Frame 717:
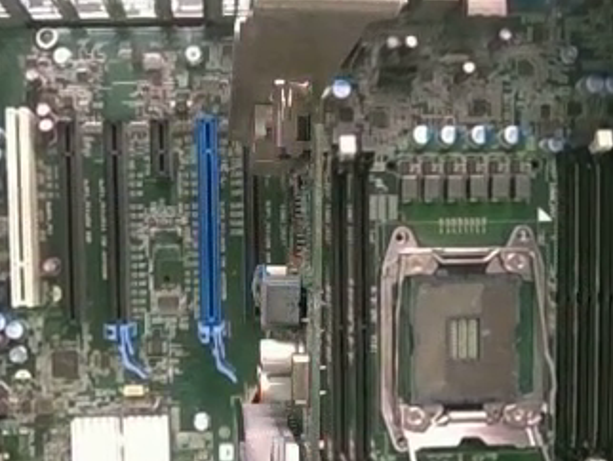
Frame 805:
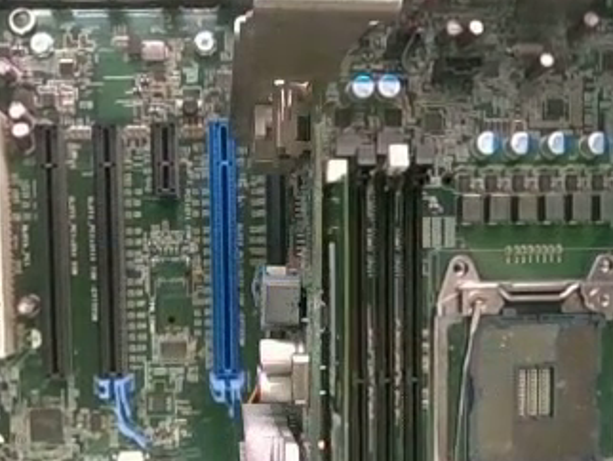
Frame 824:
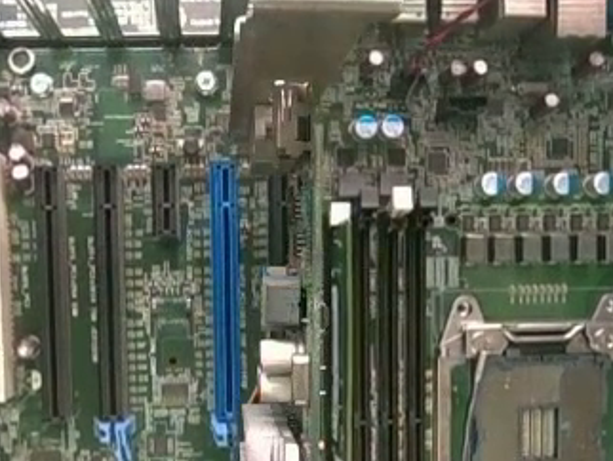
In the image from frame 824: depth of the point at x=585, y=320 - 28.6 centimetres
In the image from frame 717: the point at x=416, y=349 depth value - 34.6 centimetres
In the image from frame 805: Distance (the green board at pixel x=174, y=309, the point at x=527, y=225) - 13.5 centimetres
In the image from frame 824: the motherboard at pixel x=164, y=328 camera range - 26.6 centimetres
